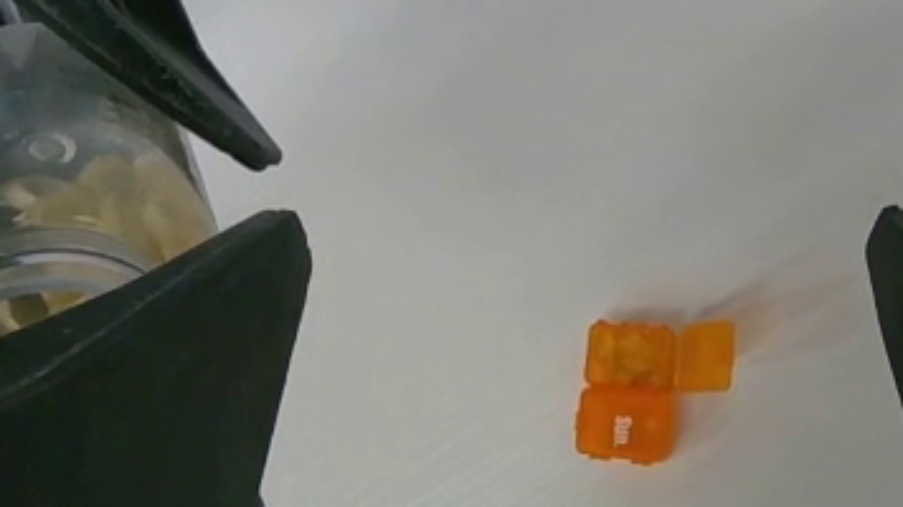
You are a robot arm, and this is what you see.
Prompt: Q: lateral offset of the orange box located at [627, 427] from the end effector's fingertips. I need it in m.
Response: Right 0.016 meters

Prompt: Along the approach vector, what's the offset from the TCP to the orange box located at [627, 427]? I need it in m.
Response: 0.081 meters

